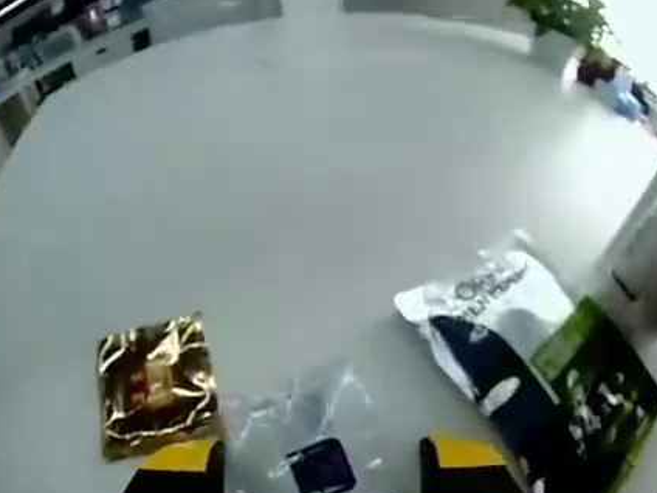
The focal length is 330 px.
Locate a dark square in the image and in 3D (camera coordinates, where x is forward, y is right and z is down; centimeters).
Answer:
(310,455), at (10.7, -0.6, 7.9)

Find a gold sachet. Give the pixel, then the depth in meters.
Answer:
(155, 385), 0.122 meters

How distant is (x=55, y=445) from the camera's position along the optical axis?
94 mm

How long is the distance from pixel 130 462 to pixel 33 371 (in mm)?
90

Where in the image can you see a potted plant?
(566, 13)

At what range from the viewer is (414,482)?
0.326 feet

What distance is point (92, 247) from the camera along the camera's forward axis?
0.591 ft

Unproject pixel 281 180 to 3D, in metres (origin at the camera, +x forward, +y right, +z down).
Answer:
(0.219, -0.031, -0.045)

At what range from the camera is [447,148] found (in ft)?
0.855

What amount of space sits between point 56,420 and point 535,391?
0.773 ft

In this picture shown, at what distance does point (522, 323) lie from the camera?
14.7cm

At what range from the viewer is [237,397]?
0.122 meters

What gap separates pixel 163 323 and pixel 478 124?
331 millimetres

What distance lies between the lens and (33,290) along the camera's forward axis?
155mm

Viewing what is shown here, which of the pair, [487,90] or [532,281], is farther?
[487,90]

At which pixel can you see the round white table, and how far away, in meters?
[279, 151], 0.245 meters

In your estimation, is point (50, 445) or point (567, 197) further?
point (567, 197)

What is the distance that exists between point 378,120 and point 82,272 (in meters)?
0.268

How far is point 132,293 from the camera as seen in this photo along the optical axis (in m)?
0.155

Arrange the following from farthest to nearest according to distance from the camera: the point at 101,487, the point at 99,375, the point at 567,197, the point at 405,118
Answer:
the point at 405,118
the point at 567,197
the point at 99,375
the point at 101,487

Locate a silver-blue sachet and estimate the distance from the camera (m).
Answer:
[488, 338], 0.140 m

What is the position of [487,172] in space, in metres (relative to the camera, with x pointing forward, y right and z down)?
(0.239, 0.127, -0.063)
